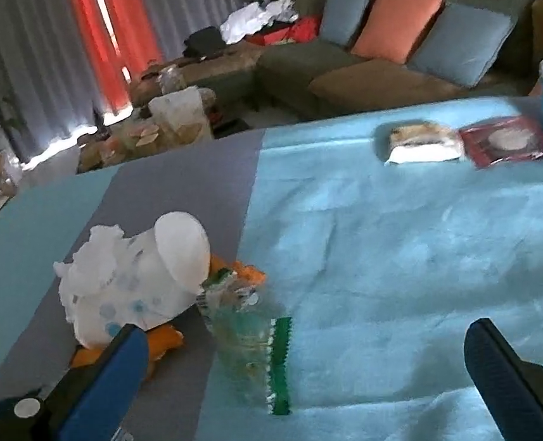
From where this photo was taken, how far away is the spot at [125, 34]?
3234 mm.
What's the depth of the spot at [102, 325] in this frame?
196 mm.
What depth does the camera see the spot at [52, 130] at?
3378 mm.
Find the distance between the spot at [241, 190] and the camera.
323 mm.
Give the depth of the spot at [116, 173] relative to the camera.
418 mm.
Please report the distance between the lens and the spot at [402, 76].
1397 mm.
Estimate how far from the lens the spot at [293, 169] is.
330 mm.
